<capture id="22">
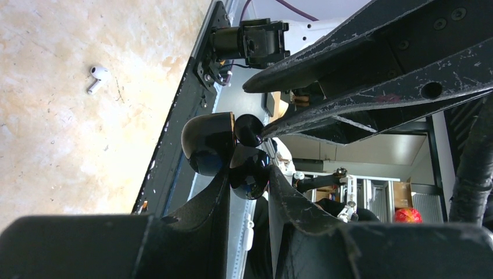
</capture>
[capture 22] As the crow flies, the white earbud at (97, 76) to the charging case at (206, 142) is 19.8 cm.
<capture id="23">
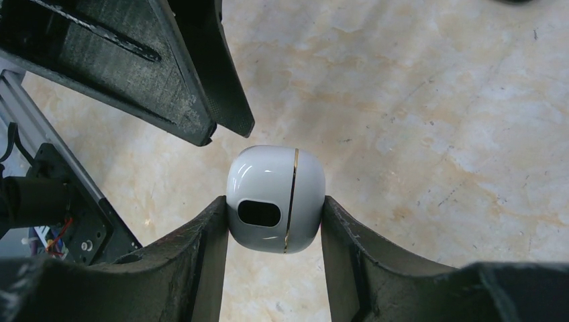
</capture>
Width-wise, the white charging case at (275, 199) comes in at 4.2 cm.
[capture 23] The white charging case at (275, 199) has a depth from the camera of 12.1 cm.
